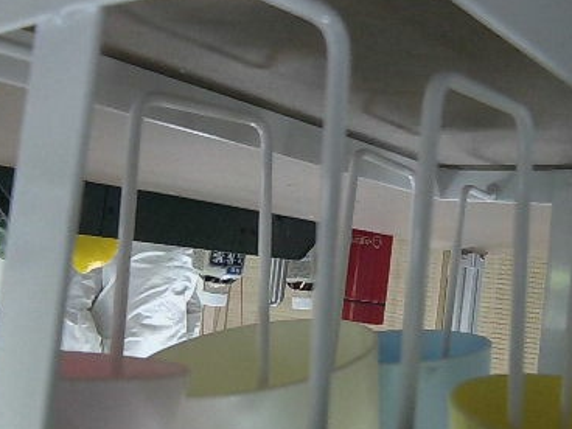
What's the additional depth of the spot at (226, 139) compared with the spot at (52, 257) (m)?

~0.114 meters

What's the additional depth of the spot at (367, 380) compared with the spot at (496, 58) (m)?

~0.056 meters

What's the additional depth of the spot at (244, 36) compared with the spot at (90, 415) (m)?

~0.026 meters

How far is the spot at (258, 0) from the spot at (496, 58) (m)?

~0.055 meters

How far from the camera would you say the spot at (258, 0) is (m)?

~0.142 meters

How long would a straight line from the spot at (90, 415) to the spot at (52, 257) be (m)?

~0.041 meters

